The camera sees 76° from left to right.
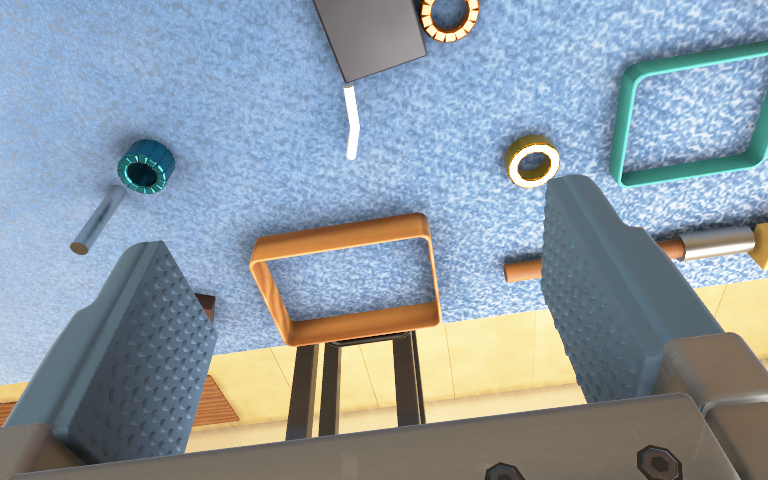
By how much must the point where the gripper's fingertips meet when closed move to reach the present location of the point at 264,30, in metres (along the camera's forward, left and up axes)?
(0.200, 0.076, 0.149)

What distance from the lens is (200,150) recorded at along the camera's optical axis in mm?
386

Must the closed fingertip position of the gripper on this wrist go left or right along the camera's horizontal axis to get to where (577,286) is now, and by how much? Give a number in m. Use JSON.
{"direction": "right", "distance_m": 0.047}

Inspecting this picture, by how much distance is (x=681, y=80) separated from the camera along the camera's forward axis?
1.197 ft

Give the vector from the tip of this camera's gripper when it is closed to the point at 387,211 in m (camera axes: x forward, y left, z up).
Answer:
(0.300, -0.009, 0.032)

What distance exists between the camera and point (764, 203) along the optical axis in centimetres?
44.1

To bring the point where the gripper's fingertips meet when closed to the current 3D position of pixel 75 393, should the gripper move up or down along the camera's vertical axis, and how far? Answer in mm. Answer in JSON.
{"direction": "down", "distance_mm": 21}

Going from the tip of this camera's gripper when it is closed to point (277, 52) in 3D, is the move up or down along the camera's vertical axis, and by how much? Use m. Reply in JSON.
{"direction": "up", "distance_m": 0.138}

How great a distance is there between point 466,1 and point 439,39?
28mm

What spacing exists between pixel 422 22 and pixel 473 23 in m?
0.034

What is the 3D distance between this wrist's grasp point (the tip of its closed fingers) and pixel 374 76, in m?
0.256

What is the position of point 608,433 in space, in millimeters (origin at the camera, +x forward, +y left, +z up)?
(60, -28, -24)

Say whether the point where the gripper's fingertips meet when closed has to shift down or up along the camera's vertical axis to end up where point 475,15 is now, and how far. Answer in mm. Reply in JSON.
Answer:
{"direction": "up", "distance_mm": 153}

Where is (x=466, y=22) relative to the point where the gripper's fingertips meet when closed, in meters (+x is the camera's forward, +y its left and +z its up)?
(0.191, -0.060, 0.150)

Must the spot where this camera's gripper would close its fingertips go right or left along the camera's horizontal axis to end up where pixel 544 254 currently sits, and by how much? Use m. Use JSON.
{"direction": "right", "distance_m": 0.047}

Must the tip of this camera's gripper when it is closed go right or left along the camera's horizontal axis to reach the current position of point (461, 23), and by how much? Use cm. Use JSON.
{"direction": "right", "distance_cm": 5.7}

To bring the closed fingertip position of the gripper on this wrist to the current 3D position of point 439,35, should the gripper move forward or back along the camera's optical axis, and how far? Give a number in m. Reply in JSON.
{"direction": "forward", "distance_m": 0.195}

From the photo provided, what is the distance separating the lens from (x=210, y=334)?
0.461 ft

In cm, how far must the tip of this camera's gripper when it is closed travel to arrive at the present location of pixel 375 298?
37.2
